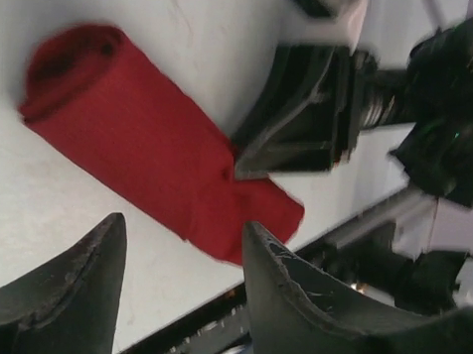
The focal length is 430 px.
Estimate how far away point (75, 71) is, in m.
0.233
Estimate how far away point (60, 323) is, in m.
0.073
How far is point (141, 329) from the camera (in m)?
0.356
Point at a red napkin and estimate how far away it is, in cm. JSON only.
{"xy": [105, 106], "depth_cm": 24.0}
